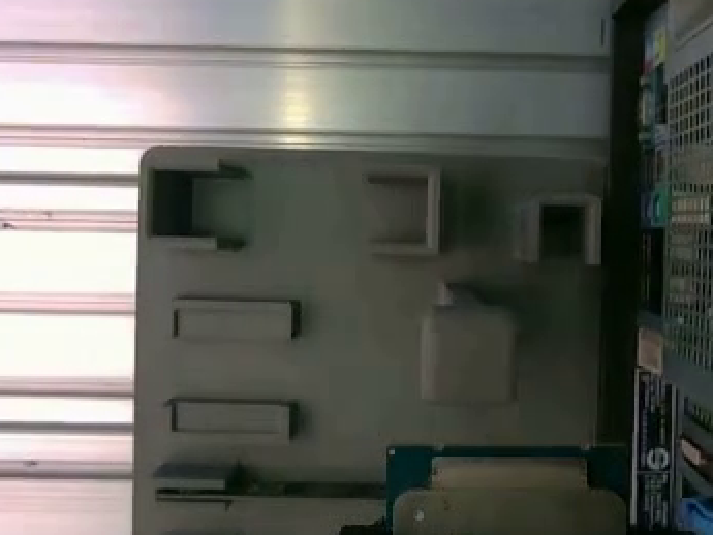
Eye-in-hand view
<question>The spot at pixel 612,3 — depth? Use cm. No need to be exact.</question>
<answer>36</answer>
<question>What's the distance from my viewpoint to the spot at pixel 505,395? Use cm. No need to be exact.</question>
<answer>24</answer>
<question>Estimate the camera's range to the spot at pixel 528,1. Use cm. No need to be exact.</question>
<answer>38</answer>
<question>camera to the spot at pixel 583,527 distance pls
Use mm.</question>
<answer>142</answer>
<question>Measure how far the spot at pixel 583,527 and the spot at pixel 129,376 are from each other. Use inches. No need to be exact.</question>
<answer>12</answer>
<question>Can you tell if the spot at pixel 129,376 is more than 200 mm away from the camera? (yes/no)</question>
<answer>yes</answer>
